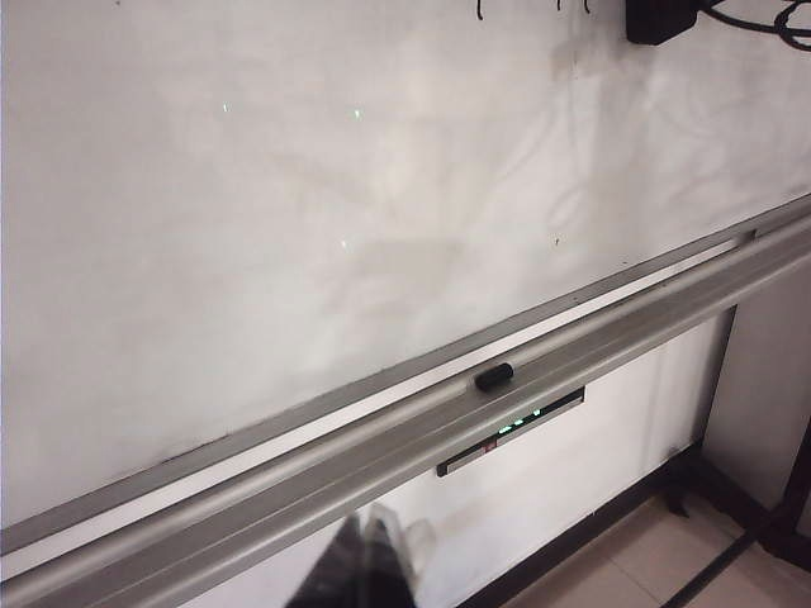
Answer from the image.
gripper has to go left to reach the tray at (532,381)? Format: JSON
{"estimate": false}
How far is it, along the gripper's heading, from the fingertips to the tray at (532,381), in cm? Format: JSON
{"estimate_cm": 35.7}
